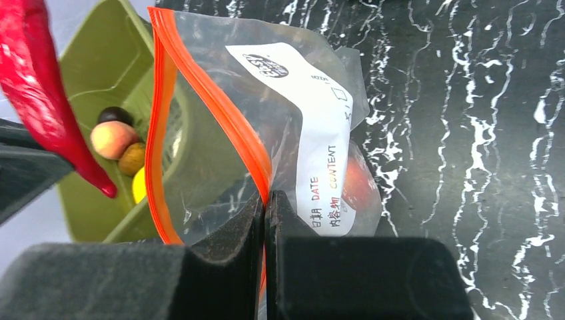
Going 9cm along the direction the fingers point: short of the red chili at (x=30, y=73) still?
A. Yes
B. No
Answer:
B
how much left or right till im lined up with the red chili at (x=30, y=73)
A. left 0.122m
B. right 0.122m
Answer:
A
